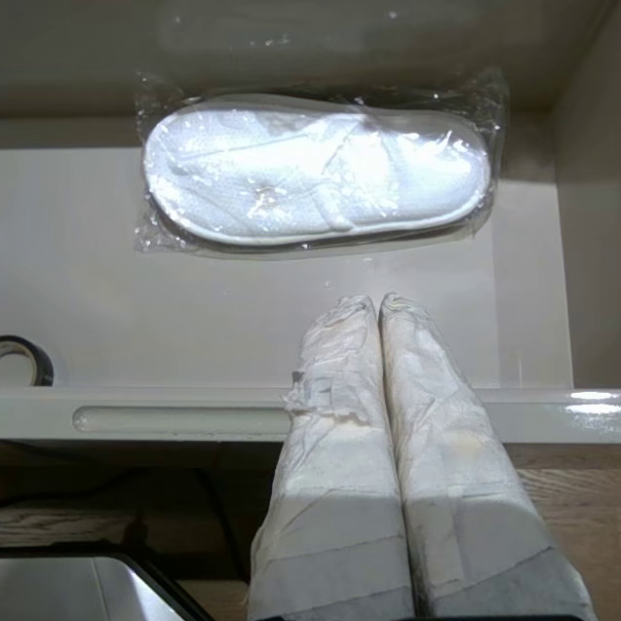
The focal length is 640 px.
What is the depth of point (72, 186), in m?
0.533
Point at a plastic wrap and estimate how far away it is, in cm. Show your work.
Location: (295, 169)
Edges: (143, 166), (499, 160)
Span in pixels = √((499 − 143)² + (166 − 160)²) = 356 px
Actual span ≈ 28.4 cm
Depth = focal length × actual span / span in pixels = 640 × 28.4 / 356 = 51.1 cm
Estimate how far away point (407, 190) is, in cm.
49.7
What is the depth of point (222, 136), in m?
0.501
